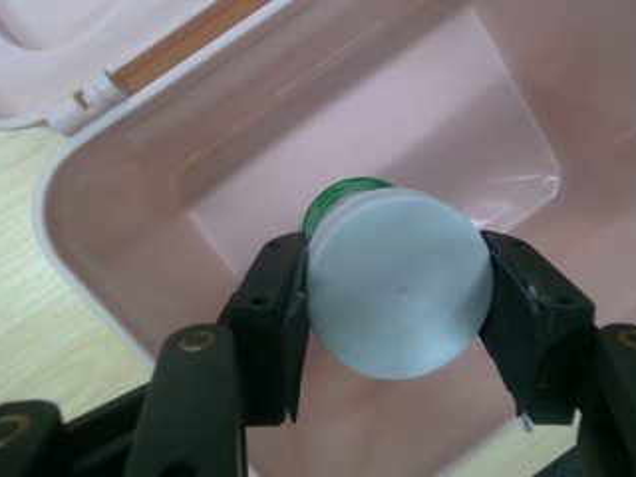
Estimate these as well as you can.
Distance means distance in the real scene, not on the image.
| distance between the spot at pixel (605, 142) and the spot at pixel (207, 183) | 21.4 centimetres |
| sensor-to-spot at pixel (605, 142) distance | 21.2 centimetres |
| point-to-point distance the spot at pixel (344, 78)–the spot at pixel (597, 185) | 15.4 centimetres |
